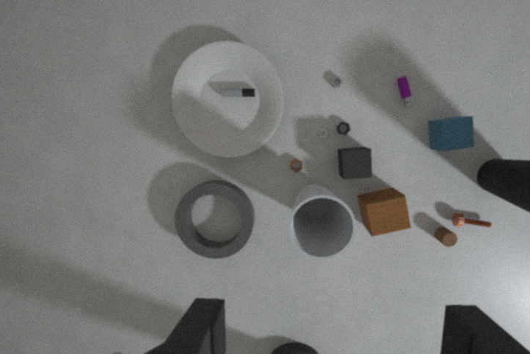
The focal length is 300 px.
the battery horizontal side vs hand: left
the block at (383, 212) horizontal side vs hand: right
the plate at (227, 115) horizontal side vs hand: left
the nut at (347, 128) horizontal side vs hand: right
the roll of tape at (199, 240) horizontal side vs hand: left
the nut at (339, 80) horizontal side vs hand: right
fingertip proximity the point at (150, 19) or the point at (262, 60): point at (262, 60)
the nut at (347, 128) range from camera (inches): 15.5
